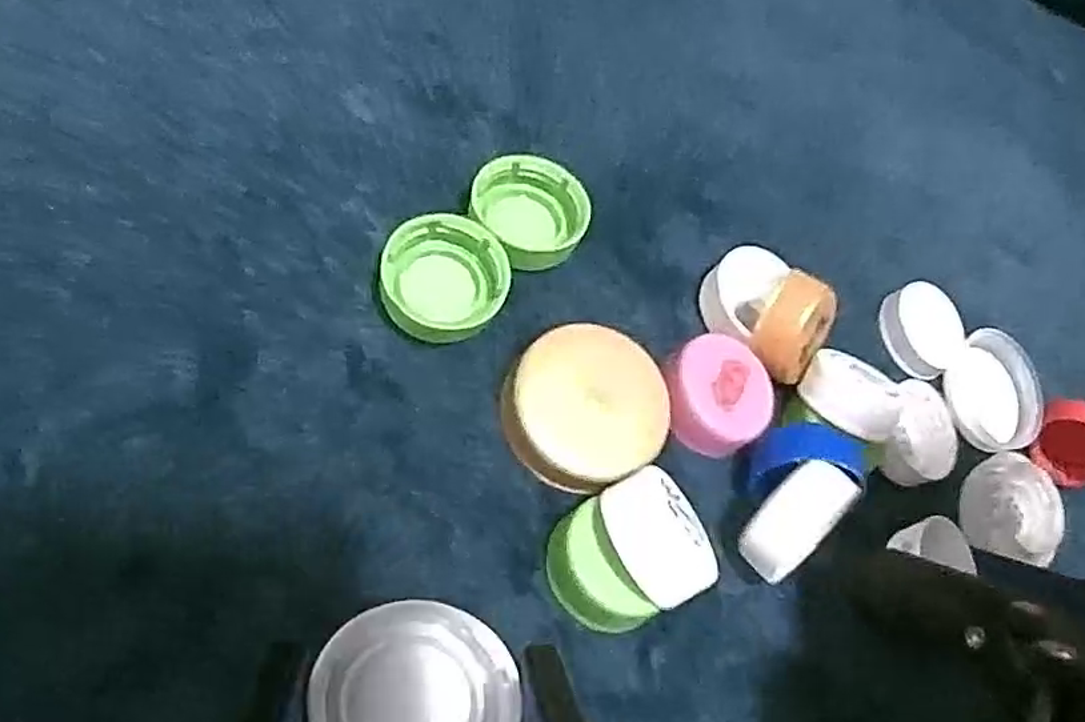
Which way should someone move the blue cap at pixel <793, 444> so it appears centred left-to-right in the photo, with the camera unchanged?
Left.
Is the green cap at pixel <444, 275> too wide for fingers limited to a 0.8 in opening?
Yes.
camera frame: the location of the blue cap at pixel <793, 444> relative to the green cap at pixel <444, 275>, as left/right, up/down, forward/back distances? Report lengths in inches.
Right: 3.2 in, down: 1.5 in, back: 0.2 in.
